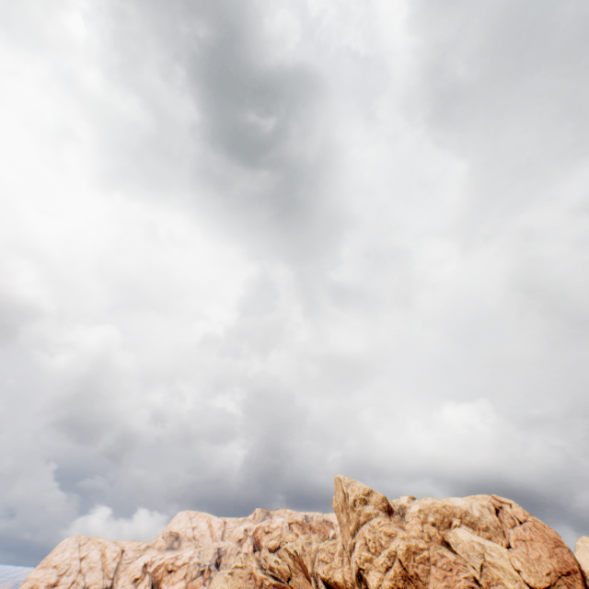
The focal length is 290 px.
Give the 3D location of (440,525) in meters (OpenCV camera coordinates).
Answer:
(30.93, 49.07, 62.44)

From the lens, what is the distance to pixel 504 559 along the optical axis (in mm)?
55969

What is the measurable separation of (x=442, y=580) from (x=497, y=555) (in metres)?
16.3

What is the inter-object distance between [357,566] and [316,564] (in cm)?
2634

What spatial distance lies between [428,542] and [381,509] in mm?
9860

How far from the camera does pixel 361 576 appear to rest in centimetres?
5456

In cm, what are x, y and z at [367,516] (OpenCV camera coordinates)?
(1540, 4677, 6197)

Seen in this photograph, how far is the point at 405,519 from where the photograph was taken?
6506cm

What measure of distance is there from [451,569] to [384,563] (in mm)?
11167

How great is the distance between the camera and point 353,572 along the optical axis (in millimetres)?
55094

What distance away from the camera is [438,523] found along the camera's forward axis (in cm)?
6272

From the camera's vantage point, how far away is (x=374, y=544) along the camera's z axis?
181ft

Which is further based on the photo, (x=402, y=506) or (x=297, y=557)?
(x=297, y=557)

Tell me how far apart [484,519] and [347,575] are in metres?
33.0

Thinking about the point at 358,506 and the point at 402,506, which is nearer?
the point at 358,506

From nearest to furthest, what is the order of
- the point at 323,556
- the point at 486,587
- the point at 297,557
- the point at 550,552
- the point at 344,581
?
the point at 486,587, the point at 550,552, the point at 344,581, the point at 323,556, the point at 297,557

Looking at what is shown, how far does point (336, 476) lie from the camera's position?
74.2 m

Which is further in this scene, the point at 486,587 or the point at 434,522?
the point at 434,522

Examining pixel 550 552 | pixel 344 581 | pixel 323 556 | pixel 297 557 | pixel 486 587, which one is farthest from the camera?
pixel 297 557

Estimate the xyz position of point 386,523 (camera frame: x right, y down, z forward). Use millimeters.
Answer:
(18287, 45672, 58812)

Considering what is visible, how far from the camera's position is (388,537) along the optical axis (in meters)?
56.2

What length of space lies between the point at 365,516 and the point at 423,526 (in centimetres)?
1236

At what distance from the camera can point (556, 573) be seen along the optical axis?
52.2 meters
